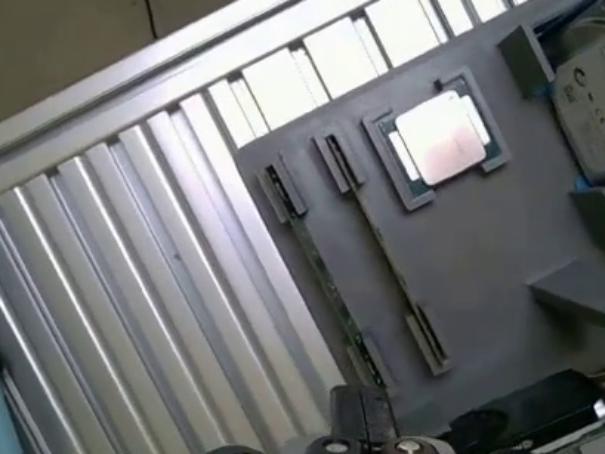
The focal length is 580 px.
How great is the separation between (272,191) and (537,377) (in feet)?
0.606

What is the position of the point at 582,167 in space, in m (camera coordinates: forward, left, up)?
(0.320, -0.155, 0.033)

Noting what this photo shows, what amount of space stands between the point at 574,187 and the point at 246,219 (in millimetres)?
188

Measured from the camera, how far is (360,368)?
1.033 feet

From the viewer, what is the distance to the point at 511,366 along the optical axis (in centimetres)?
32.9

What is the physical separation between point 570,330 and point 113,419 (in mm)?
271

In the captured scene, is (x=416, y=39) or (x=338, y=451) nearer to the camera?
(x=338, y=451)

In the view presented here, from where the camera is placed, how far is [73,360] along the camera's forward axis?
34.5 centimetres

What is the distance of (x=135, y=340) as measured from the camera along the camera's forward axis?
344 millimetres

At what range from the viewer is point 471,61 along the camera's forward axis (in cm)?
32.6

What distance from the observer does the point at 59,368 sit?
34.4 cm

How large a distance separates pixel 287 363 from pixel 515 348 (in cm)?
13.1

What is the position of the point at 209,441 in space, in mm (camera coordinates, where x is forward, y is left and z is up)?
(341, 55, -127)

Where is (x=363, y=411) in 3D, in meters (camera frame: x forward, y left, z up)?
(0.138, -0.015, -0.044)

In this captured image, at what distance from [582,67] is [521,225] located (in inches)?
3.63

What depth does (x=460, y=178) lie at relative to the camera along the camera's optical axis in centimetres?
32.8

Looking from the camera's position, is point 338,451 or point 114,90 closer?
point 338,451

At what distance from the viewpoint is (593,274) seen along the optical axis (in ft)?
0.949

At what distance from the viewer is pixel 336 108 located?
1.083ft

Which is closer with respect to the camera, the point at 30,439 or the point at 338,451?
the point at 338,451

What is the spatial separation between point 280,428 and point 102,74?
23.0 cm
